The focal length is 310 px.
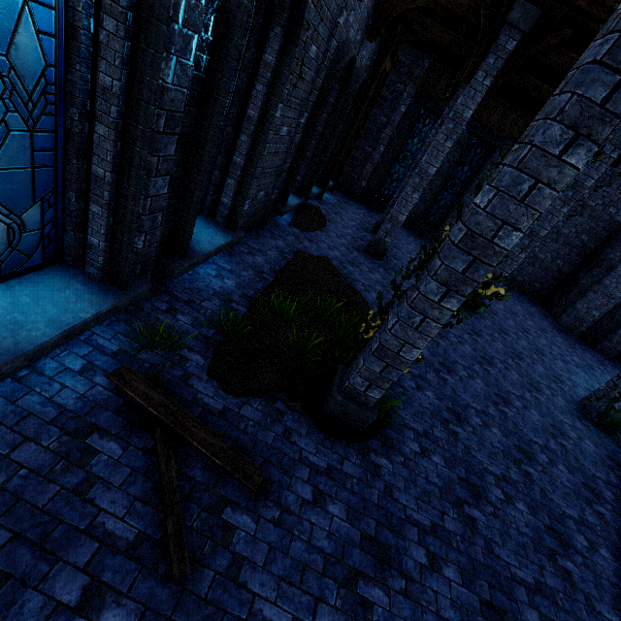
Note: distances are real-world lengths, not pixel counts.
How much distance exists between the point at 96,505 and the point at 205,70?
4.59 m

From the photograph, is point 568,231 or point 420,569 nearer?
point 420,569

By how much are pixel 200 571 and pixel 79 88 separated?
428 centimetres

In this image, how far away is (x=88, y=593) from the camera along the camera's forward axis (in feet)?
7.43

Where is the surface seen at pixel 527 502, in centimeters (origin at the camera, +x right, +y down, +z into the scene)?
(347, 307, 497)

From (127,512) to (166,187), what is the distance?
3550 mm

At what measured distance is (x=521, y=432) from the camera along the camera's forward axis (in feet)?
21.3

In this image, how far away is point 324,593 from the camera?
2881mm

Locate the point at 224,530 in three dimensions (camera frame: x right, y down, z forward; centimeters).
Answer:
(-81, 207, 292)

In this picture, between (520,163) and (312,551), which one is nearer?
(520,163)

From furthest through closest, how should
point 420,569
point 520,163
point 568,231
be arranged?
point 568,231, point 420,569, point 520,163

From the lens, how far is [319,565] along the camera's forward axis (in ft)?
9.97

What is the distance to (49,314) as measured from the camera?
3.13 m

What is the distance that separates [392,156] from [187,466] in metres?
17.6

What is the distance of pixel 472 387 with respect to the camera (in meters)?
7.04

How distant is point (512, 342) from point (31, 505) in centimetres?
1234

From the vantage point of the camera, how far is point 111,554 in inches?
97.3

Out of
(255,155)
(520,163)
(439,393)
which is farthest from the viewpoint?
(439,393)

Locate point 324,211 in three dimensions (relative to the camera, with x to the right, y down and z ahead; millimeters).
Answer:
(598, -4229, 13203)

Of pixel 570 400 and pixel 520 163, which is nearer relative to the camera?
pixel 520 163

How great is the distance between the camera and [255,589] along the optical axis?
2.69 m

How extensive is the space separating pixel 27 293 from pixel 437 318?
4308 millimetres

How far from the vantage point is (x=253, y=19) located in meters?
4.59
